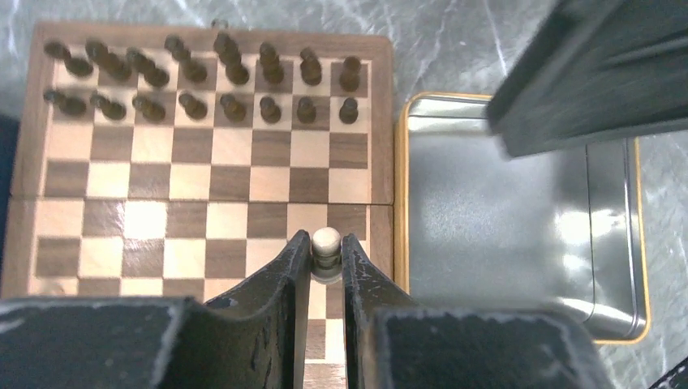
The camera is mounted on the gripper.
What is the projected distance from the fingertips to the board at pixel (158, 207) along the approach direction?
7.9 cm.
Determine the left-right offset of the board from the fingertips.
Left 13.5 cm.
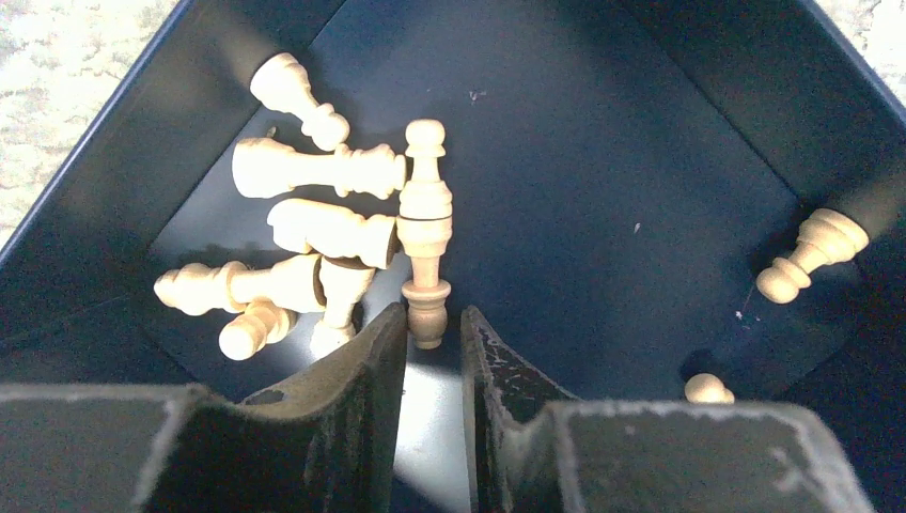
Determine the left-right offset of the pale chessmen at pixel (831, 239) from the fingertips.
Right 10.9 cm.
